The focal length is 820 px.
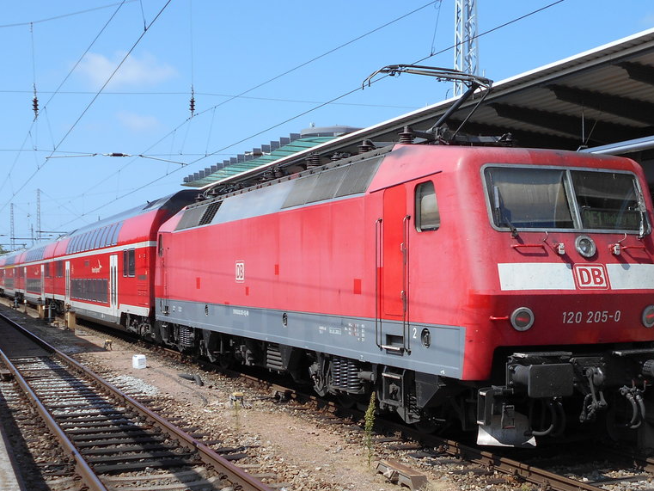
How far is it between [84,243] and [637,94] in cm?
2170

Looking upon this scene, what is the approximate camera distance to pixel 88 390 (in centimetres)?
1518

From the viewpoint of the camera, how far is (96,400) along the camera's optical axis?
14.0m

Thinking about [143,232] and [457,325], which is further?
[143,232]

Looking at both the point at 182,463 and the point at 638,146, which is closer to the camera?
the point at 182,463

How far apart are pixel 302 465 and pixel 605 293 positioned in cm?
379

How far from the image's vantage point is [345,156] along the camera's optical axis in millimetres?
11473

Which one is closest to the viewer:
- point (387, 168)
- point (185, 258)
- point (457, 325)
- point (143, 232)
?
point (457, 325)

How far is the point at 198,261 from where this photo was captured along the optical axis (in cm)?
1705

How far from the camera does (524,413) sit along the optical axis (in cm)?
854

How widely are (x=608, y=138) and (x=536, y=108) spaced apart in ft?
7.05

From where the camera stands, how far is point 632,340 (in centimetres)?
867

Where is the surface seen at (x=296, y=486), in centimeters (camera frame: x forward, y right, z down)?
(818, -30, 242)

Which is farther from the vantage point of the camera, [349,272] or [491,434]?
[349,272]

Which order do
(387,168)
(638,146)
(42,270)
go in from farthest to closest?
(42,270) → (638,146) → (387,168)

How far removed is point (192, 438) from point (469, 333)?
4.10m

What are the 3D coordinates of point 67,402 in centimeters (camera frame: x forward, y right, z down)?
(1386, -432, 261)

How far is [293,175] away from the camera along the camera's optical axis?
12.9m

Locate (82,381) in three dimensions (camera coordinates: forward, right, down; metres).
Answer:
(16.52, -4.84, 2.71)

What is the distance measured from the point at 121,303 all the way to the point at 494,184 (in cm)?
1758

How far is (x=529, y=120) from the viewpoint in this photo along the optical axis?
14.4 m

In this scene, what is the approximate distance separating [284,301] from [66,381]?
246 inches

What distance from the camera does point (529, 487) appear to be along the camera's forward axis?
25.9ft
